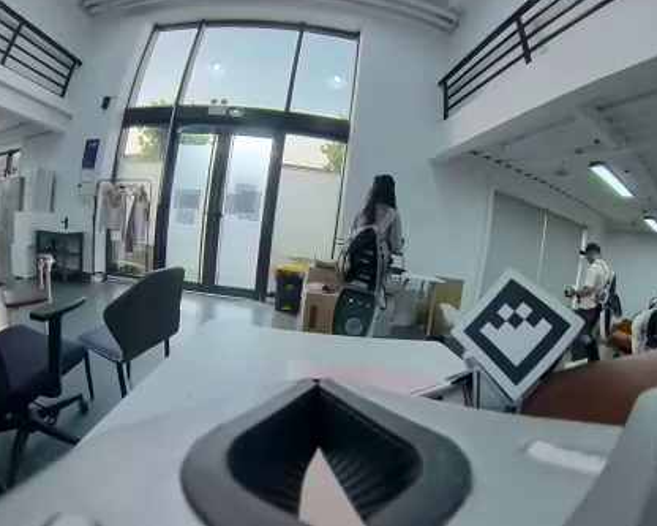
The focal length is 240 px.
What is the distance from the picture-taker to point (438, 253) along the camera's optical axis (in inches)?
126.66

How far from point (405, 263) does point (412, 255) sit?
155 mm

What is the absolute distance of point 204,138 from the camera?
111.49 inches

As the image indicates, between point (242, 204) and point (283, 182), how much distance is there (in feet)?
2.058

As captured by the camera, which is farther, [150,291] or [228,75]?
[228,75]

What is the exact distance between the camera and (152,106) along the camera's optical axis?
262.5 centimetres

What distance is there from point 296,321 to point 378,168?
218.6 centimetres

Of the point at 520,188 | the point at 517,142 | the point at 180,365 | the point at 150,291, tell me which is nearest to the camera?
the point at 180,365

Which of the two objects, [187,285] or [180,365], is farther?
[187,285]

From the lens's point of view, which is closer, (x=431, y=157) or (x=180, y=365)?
(x=180, y=365)

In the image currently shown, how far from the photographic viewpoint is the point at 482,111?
6.631 ft

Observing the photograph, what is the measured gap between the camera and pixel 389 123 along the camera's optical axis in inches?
115.28

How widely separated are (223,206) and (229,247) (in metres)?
0.564

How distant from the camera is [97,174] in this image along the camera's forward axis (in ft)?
7.766

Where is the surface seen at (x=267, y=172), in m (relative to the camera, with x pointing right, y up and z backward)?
(-0.804, 1.212, -3.026)

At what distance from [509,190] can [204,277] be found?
15.706ft

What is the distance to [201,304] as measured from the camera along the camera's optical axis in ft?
8.869

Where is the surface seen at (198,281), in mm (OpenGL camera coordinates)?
(-1795, -263, -3027)

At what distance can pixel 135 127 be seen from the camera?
2.634m

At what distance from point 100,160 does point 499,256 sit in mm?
6177

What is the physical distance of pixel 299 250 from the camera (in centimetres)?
321.7

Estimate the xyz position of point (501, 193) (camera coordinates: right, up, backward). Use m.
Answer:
(2.769, 1.105, -3.329)

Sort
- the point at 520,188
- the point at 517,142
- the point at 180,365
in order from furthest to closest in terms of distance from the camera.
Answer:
the point at 520,188
the point at 517,142
the point at 180,365
